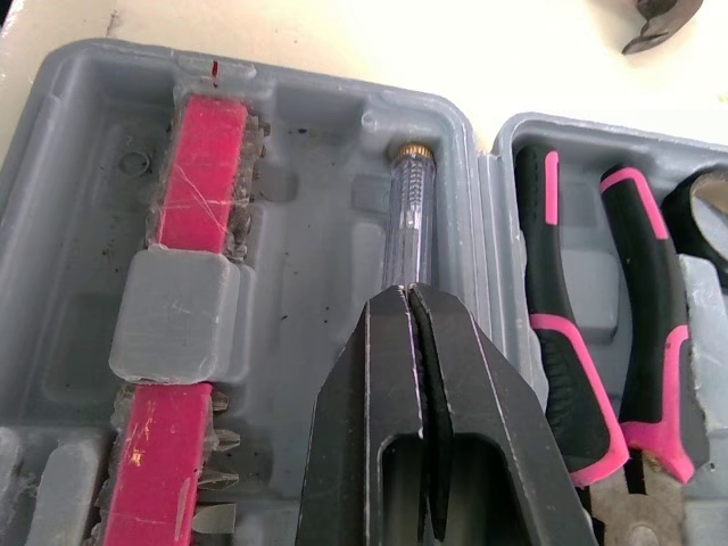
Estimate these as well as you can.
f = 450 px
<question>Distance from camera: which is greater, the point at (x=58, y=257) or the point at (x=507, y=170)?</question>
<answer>the point at (x=507, y=170)</answer>
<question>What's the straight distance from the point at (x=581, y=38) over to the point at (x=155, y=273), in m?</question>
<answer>roughly 0.186 meters</answer>
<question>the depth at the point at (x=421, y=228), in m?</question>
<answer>Estimated at 0.126 meters.</answer>
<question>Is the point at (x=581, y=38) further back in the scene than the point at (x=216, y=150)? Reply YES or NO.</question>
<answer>YES.</answer>
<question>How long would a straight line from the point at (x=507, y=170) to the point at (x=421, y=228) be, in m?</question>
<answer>They're about 0.032 meters apart.</answer>
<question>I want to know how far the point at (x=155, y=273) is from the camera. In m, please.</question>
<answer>Roughly 0.103 meters.</answer>
